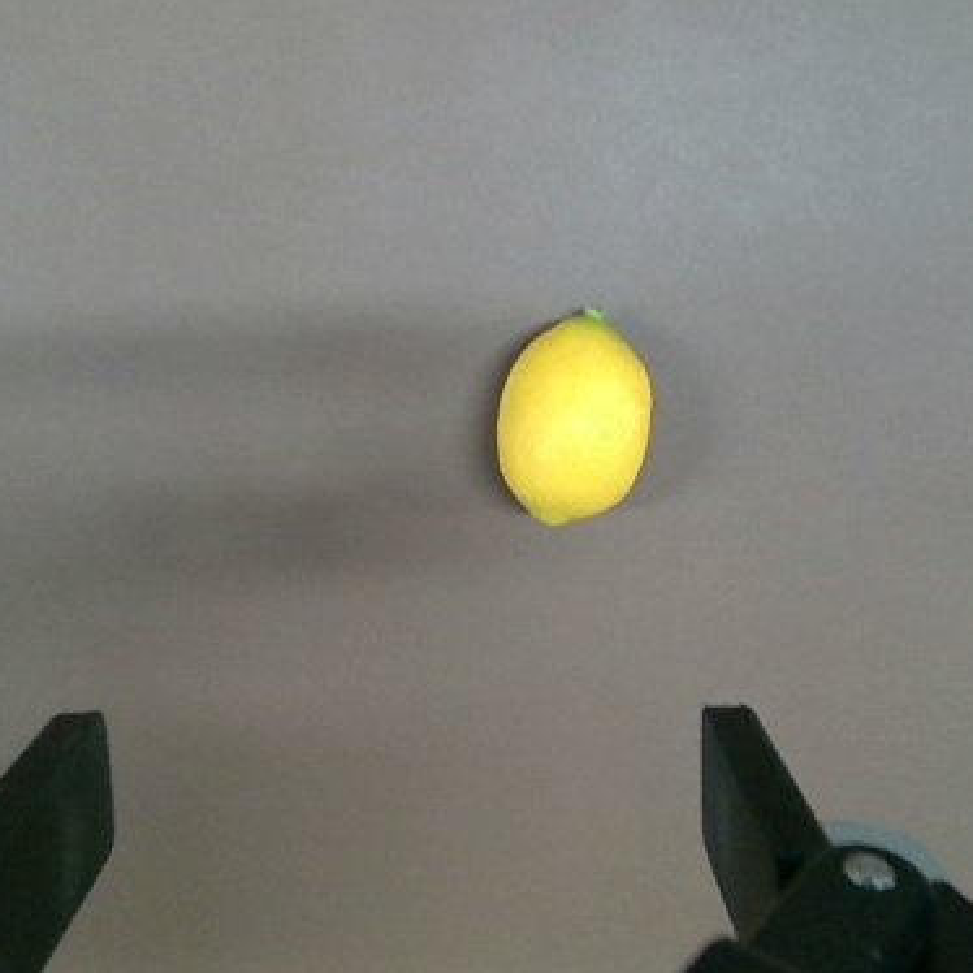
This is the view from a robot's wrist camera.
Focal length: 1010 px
Query: In order to align with the lemon at (x=576, y=409), should the arm translate left or right?
Result: right
Query: Tell me whether the jaws would still fall short of the lemon at (x=576, y=409) once pushed 50 cm along their axis.
Result: No.
